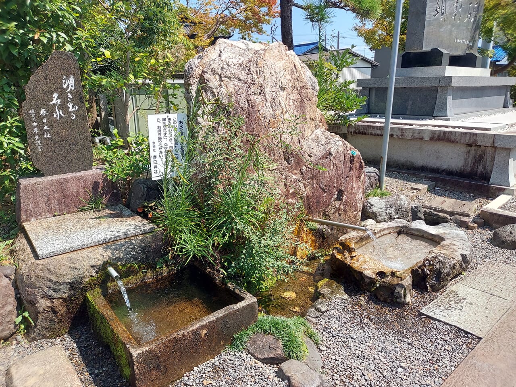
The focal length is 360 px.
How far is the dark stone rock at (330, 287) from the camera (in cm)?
377.9
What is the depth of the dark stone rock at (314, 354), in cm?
280.3
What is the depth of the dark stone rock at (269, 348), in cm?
278.9
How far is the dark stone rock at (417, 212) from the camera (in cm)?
563.7
